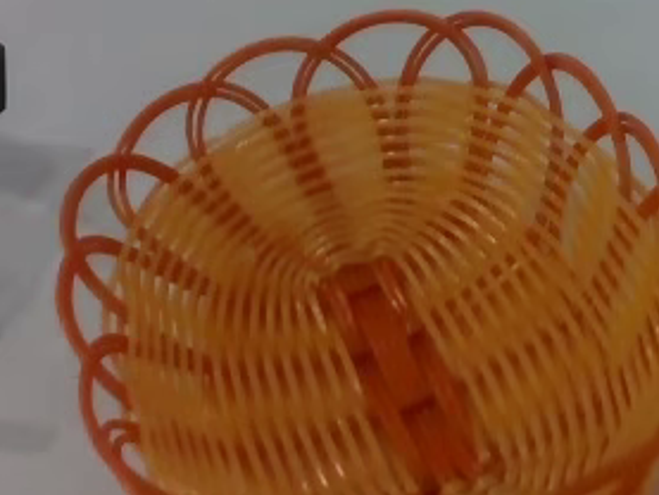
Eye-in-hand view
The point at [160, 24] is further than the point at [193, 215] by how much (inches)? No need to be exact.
approximately 6 inches

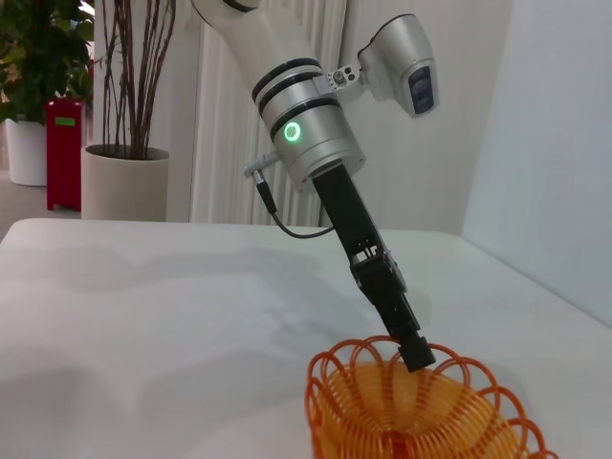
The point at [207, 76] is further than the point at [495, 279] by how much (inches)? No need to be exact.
approximately 42 inches

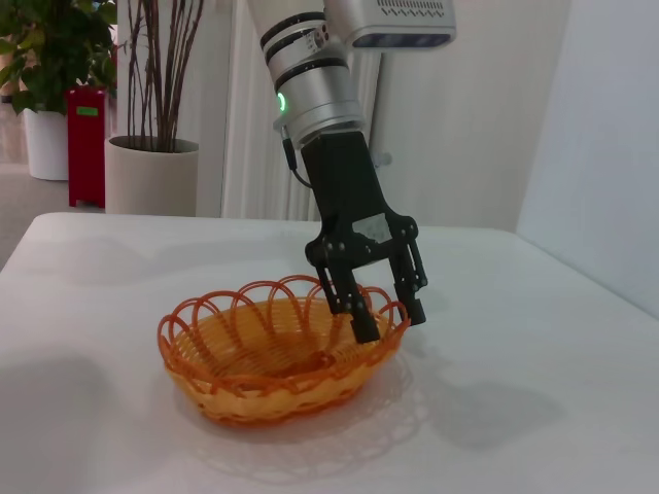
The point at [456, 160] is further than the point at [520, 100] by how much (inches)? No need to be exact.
approximately 9 inches

